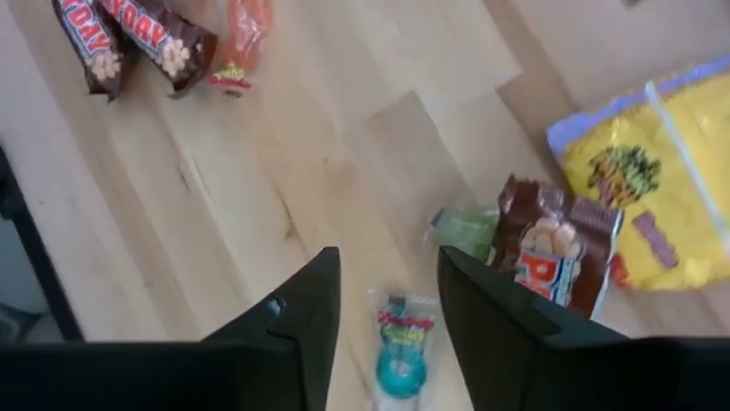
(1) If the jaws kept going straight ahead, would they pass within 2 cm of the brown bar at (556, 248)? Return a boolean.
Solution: false
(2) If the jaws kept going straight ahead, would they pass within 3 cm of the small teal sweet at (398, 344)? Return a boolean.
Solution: false
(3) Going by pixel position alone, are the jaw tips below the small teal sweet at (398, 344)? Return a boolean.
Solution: false
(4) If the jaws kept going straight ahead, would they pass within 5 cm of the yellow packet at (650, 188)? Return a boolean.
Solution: false
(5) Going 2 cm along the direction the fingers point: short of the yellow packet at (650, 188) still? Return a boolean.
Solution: true
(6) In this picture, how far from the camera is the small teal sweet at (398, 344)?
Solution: 17.8 cm
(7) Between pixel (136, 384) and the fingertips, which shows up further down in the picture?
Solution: pixel (136, 384)
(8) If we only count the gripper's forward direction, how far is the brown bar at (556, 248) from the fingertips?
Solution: 1.7 cm
